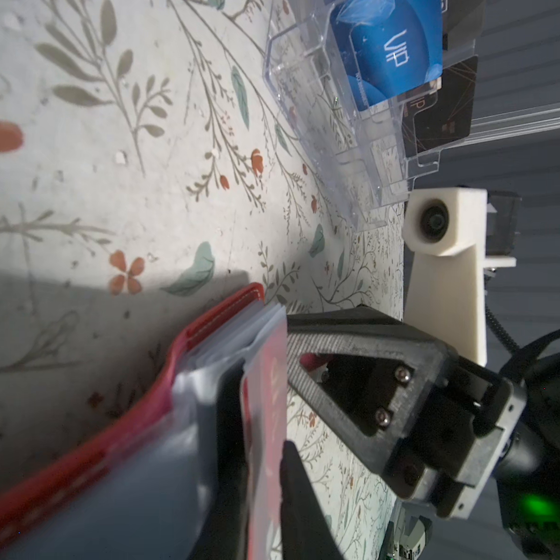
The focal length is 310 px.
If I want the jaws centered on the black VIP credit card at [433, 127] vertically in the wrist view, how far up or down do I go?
7.6 cm up

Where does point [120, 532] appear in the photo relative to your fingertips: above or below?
Below

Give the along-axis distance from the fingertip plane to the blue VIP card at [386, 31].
Approximately 15.3 cm

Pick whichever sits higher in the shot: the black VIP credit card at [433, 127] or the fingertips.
The black VIP credit card at [433, 127]

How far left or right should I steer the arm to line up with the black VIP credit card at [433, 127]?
14.3 cm right

